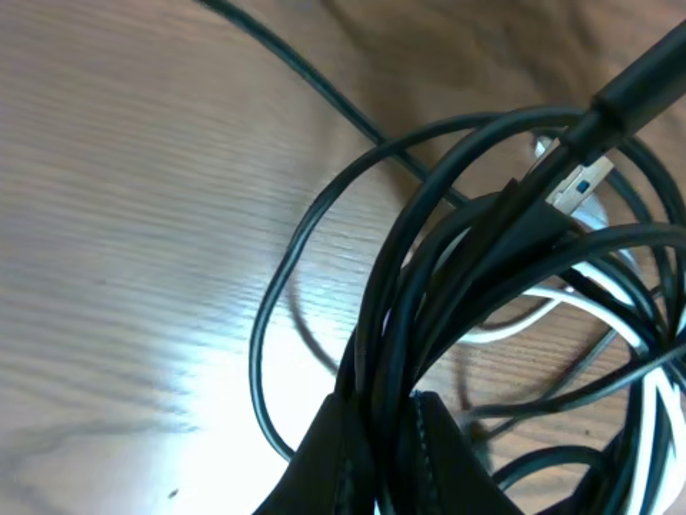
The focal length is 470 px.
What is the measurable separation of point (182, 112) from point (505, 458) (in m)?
0.214

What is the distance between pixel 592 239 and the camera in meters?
0.100

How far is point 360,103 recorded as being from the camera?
18.5 centimetres

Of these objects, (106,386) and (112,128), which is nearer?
(112,128)

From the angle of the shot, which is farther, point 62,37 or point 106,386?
point 106,386

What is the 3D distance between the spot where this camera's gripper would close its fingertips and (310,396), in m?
0.125

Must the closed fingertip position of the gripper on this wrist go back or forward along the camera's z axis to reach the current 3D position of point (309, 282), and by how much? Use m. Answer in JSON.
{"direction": "forward", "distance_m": 0.107}

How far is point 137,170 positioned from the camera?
192 mm

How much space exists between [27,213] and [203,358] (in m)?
0.091

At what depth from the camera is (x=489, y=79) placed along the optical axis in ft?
0.598

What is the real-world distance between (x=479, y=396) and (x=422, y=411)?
0.151 metres

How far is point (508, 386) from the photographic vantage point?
213 mm

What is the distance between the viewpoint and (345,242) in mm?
198

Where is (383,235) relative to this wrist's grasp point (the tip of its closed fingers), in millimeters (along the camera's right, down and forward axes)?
(10, -43, 102)

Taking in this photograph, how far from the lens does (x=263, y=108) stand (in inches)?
7.32

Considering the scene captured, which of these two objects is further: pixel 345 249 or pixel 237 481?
pixel 237 481

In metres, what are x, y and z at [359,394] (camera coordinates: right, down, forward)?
(0.003, 0.027, 0.090)

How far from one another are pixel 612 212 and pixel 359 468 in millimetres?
175

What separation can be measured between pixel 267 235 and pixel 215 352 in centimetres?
5.8

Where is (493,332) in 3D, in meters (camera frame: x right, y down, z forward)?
(0.069, 0.034, 0.207)

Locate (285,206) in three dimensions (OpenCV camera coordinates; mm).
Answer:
(-23, -21, 195)

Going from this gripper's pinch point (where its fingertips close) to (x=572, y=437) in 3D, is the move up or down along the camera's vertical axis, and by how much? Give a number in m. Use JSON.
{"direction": "down", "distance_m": 0.055}

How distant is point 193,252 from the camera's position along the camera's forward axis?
19.9 cm

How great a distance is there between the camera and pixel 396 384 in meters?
0.086

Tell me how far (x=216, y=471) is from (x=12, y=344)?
0.342 ft
